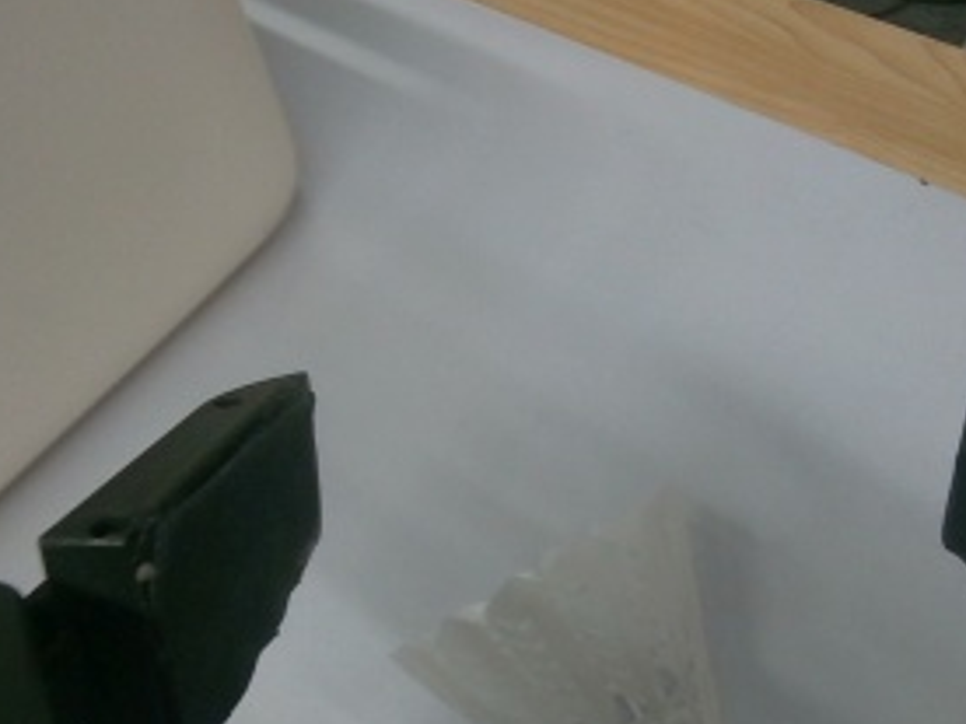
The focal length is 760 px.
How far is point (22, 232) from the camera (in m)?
0.16
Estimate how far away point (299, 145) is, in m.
0.26
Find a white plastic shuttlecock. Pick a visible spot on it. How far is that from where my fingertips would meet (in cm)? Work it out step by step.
Where the fingertips would meet: pixel (615, 434), depth ≈ 11.2 cm
White plastic shuttlecock: pixel (568, 666), depth ≈ 17.0 cm
Ahead = object depth − fingertip depth = 17.0 − 11.2 = 5.8 cm
Right of the fingertips ≈ -0.6 cm
Down from the fingertips ≈ 5.6 cm
Distance = √(ahead² + right² + down²) = √(5.8² + (-0.6)² + 5.6²) = 8.1 cm
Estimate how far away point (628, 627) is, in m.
0.17
